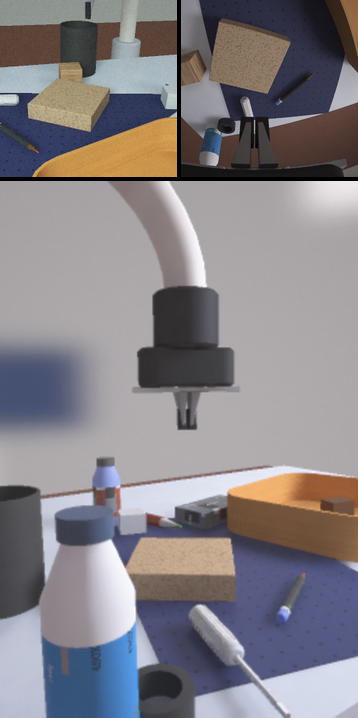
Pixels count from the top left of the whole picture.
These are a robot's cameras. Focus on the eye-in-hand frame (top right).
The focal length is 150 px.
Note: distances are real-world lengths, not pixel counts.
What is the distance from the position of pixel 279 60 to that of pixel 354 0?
182mm

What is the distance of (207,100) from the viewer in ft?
1.081

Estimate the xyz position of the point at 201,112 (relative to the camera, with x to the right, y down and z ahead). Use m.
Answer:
(-0.176, 0.063, 0.354)

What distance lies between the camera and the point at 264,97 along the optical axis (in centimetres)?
33.4

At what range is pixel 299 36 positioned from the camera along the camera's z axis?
25.0cm

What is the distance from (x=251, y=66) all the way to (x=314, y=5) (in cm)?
15.2

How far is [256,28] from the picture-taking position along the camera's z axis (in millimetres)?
226

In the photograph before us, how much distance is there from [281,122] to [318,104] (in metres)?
0.111

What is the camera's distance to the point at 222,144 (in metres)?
2.041

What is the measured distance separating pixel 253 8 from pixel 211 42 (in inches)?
3.73

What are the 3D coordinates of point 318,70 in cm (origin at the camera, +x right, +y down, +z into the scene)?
(10.4, -3.7, 29.9)

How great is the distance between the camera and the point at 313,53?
0.273 metres

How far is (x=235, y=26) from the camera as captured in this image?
202 millimetres

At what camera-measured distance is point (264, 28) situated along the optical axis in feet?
0.777
